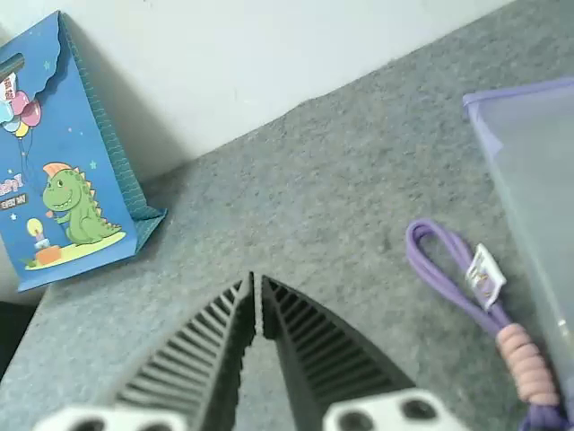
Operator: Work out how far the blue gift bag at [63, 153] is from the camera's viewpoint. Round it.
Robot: That's 18 in.
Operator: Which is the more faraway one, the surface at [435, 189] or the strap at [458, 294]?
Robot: It's the surface at [435, 189].
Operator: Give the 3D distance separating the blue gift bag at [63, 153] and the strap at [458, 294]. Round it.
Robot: Just about 17 in.
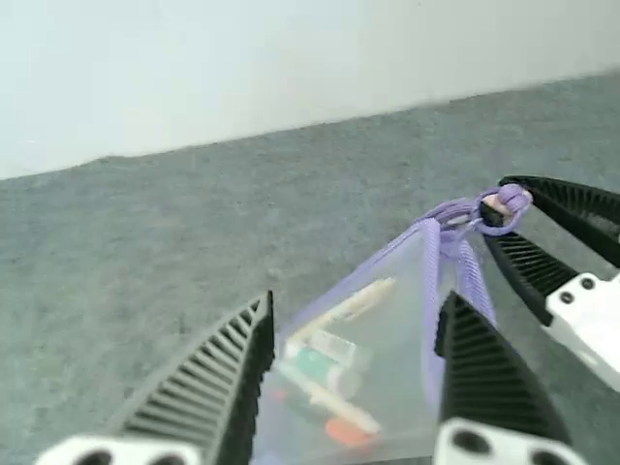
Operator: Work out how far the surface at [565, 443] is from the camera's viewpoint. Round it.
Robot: That's 3 in.
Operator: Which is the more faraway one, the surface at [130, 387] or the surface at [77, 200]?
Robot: It's the surface at [77, 200].
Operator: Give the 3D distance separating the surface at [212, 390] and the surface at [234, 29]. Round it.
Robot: Just about 18 in.
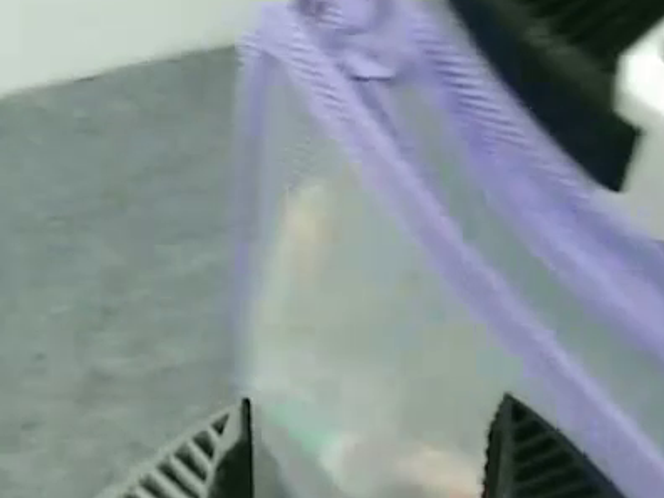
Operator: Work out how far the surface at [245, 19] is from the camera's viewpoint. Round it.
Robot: That's 20 in.
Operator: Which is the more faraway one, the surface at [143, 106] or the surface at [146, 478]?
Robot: It's the surface at [143, 106].
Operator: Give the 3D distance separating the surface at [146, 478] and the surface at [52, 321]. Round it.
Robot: Just about 11 in.
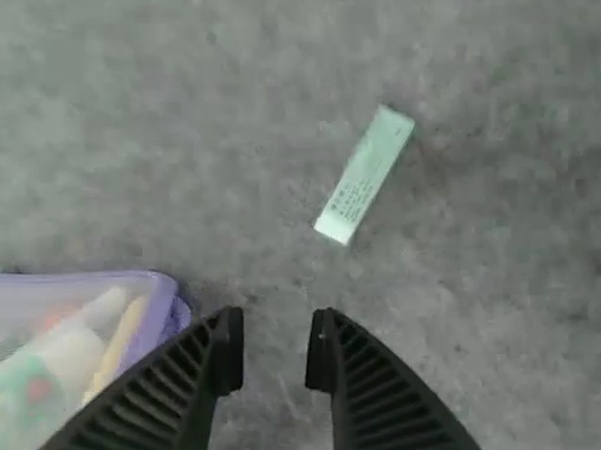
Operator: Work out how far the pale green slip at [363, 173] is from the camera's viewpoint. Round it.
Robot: That's 10 in.
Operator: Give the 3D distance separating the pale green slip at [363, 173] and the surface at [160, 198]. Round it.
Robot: Just about 4 in.
